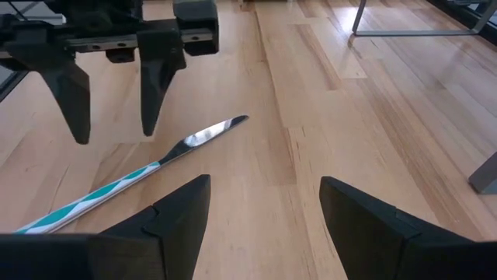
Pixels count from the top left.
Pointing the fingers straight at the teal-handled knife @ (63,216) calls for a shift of 156 mm to the left and 69 mm down.
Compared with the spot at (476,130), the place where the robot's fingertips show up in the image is lower.
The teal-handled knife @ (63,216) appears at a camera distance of 198 mm.
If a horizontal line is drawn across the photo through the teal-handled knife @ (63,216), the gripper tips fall above it.
